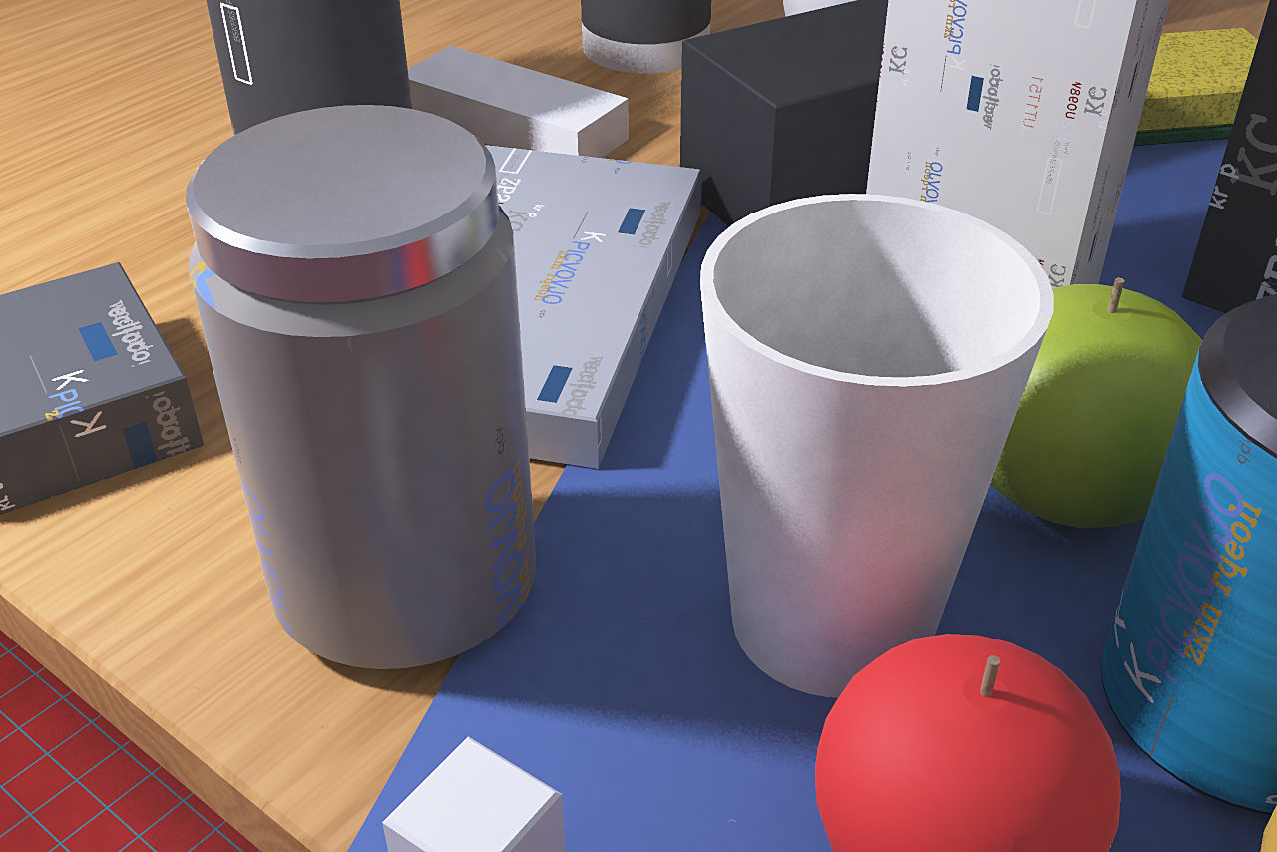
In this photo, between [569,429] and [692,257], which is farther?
[692,257]

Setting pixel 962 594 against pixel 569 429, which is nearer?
pixel 962 594

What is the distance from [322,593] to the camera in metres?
0.348

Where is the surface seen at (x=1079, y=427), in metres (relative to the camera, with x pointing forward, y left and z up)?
(0.372, -0.120, 0.000)

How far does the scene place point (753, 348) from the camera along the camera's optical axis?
0.292 metres

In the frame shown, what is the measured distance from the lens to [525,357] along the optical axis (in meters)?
0.447

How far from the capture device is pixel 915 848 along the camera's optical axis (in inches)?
10.93

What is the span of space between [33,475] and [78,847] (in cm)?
75.0

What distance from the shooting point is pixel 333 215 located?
296mm

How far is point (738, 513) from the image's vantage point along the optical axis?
1.103ft

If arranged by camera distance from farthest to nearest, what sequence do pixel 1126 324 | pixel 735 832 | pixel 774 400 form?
1. pixel 1126 324
2. pixel 735 832
3. pixel 774 400

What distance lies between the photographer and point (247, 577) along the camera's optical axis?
40.1 cm

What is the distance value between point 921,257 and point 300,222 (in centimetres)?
15.3

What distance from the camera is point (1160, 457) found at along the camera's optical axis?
0.373 meters

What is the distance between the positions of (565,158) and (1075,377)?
25.3cm

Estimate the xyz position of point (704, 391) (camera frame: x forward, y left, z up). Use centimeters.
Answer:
(46.7, -2.3, 1.2)

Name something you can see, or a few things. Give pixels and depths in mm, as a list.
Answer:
- block (518, 105): 597 mm

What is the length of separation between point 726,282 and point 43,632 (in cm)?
22.1
